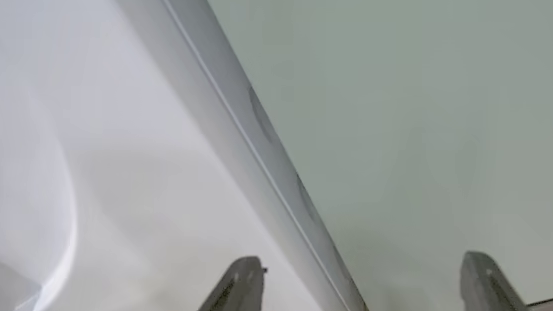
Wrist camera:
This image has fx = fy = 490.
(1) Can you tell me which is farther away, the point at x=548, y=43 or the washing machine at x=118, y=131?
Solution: the washing machine at x=118, y=131
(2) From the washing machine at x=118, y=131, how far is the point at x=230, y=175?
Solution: 2.7 inches
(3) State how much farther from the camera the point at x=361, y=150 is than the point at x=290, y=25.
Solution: 1.9 inches
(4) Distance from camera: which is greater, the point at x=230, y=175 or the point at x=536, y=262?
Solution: the point at x=536, y=262
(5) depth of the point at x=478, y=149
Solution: 11.8 inches
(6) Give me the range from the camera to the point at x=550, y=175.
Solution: 12.3 inches
